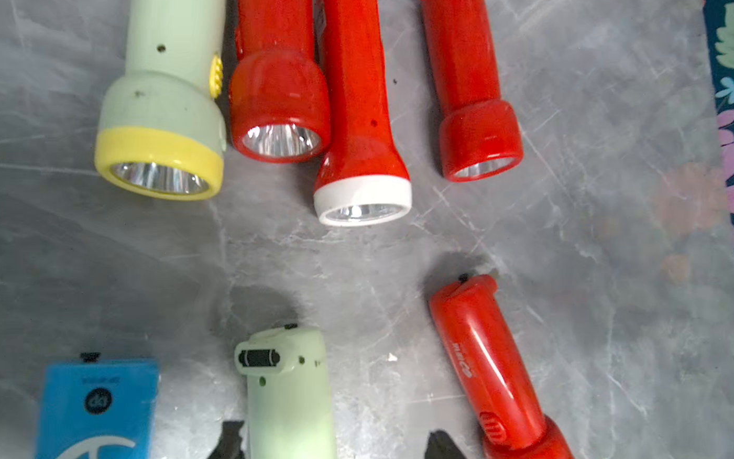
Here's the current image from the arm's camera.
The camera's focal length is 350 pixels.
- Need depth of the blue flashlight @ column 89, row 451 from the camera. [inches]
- 4.1in
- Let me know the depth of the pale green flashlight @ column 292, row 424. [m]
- 0.135m
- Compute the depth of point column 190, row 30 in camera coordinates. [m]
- 0.137m
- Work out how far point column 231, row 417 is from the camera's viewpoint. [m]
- 0.155m
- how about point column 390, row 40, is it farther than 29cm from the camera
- no
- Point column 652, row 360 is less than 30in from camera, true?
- yes
